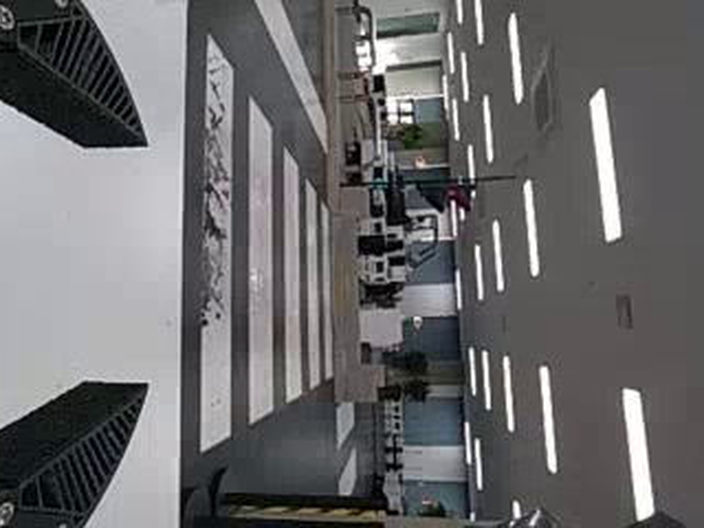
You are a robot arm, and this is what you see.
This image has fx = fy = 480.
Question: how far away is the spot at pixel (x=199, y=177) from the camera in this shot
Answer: 95.7 in

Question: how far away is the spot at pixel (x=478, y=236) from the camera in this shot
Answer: 426.3 in

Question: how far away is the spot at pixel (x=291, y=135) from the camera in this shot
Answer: 179.7 in

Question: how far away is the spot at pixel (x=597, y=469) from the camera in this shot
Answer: 179.3 in

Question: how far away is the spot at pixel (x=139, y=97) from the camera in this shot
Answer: 20.8 in

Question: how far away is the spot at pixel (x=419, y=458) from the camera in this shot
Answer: 583.7 in

